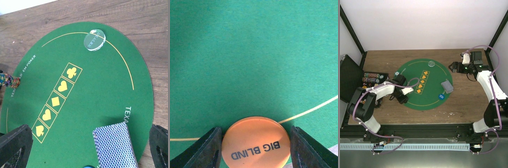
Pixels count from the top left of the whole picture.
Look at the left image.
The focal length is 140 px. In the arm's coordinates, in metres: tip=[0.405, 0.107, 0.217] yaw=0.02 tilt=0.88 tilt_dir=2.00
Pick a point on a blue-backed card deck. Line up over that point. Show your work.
Blue-backed card deck: pixel (115, 145)
Where the gripper would land: (135, 133)
Error right in the image ≈ -0.032 m
Error up in the image ≈ -0.020 m
Image right, in the arm's axes = (cos(yaw), sin(yaw)) = (cos(0.02), sin(0.02)) = (1.000, 0.020)
Image up, in the arm's axes = (-sin(yaw), cos(yaw)) = (-0.020, 1.000)
Move = error right · image right + error up · image up = -0.032 · (1.000, 0.020) + (-0.020) · (-0.020, 1.000) = (-0.032, -0.021) m
Goal = tip + move = (0.405, 0.107) + (-0.032, -0.021) = (0.373, 0.086) m
Distance to move = √((-0.032)² + (-0.021)²) = 0.038 m
Lined up already (within 0.02 m)? 0.038 ≥ 0.02, so no
